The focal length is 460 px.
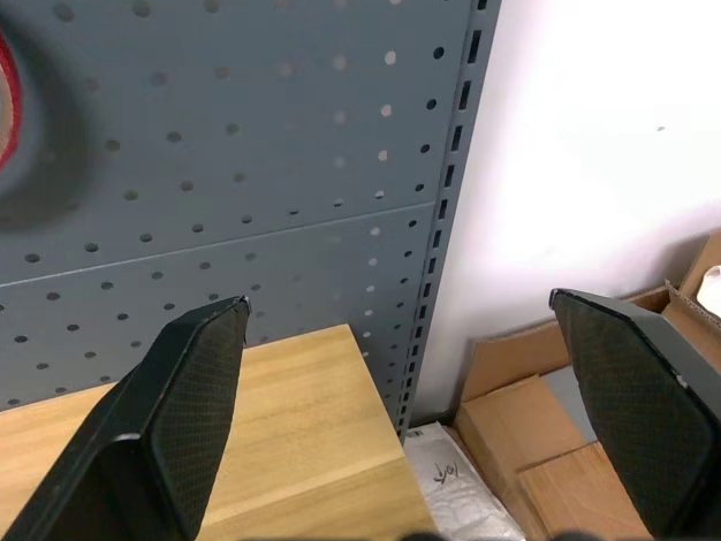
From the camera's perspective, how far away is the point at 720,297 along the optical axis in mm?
666

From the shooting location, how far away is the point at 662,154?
462 millimetres

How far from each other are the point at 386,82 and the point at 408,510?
0.772 feet

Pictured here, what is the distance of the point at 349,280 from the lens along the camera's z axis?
1.139ft

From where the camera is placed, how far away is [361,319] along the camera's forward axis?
38.9 cm

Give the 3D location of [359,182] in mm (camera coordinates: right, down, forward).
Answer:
(0, -55, 285)

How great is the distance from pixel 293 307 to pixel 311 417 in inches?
3.26

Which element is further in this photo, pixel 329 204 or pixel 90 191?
pixel 329 204

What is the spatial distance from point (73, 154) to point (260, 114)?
8.9 cm

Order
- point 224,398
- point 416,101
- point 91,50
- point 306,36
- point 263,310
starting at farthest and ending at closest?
1. point 263,310
2. point 416,101
3. point 306,36
4. point 91,50
5. point 224,398

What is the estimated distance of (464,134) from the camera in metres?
0.292

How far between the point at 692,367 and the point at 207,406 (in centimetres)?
7.7

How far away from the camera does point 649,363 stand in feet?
0.237

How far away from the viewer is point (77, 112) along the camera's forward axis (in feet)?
0.629

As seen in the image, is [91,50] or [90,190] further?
[90,190]

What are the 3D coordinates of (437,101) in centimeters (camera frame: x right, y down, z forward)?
(4.5, -9.9, 26.5)

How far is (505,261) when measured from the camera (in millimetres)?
484

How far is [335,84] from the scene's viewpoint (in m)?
0.233

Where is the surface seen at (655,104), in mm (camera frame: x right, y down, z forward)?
(262, -148, 400)

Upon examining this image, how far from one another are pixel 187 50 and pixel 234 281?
14.7cm

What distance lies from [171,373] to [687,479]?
0.076 m

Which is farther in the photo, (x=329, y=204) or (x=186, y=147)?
(x=329, y=204)

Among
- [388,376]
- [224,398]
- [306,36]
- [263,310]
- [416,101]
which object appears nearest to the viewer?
[224,398]
